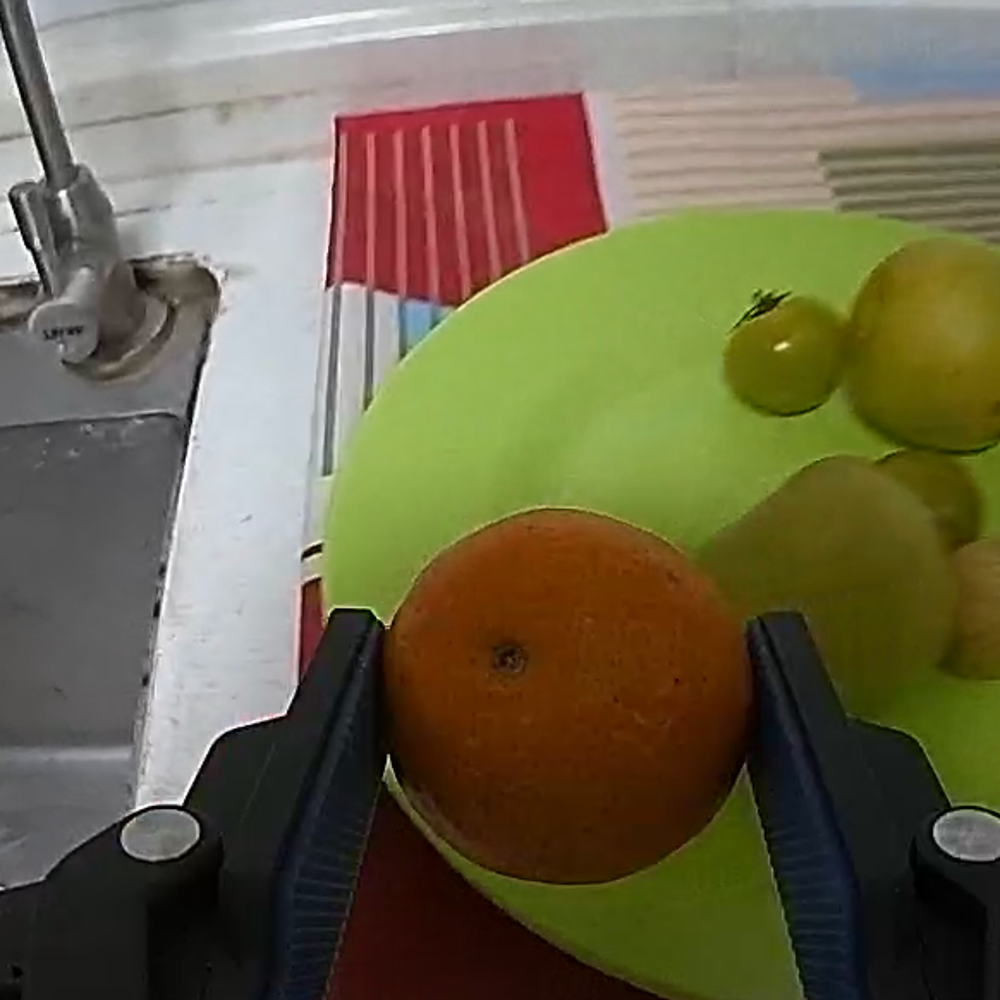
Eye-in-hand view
### Someone behind the camera has a finger on the larger pale yellow-green fruit located at 952,337. Should I tell them to slide it left or right to reach the large orange located at 560,662?
[a] right
[b] left
b

### If both were identical tools, which would look smaller to this wrist camera, the large orange located at 560,662 or the larger pale yellow-green fruit located at 952,337?
[a] the larger pale yellow-green fruit
[b] the large orange
a

### In the camera's view, should the gripper head right or left to get from the larger pale yellow-green fruit located at 952,337 to the large orange located at 560,662?
[a] right
[b] left
b

### If a torch held at the camera lights two identical objects, which ends up lit more strongly, the larger pale yellow-green fruit located at 952,337 or the large orange located at 560,662?
[a] the larger pale yellow-green fruit
[b] the large orange
b

